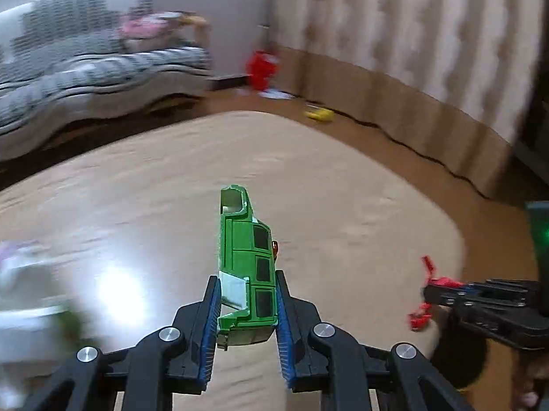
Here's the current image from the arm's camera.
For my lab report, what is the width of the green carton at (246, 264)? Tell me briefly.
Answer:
Close to 2.3cm.
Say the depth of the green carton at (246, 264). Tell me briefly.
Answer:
About 10.7cm.
